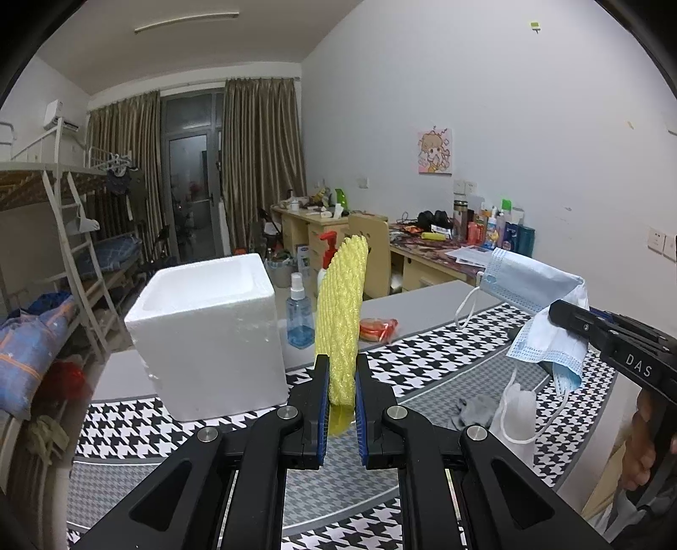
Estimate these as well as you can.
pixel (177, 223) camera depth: 314.4 centimetres
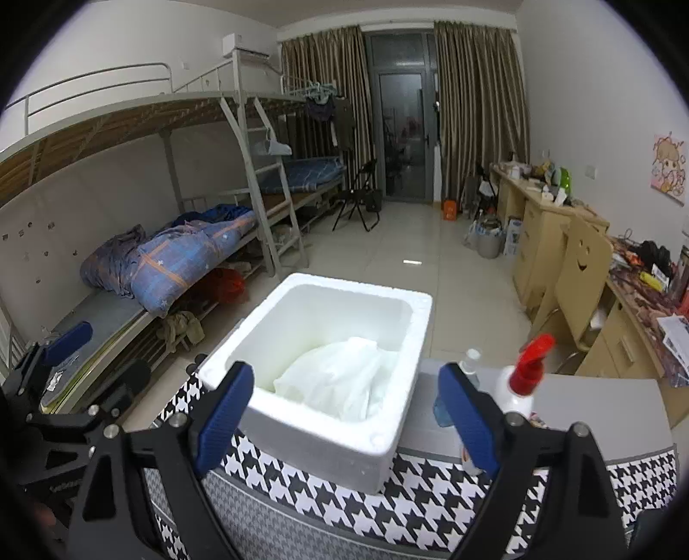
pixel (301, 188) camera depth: 274.3 centimetres
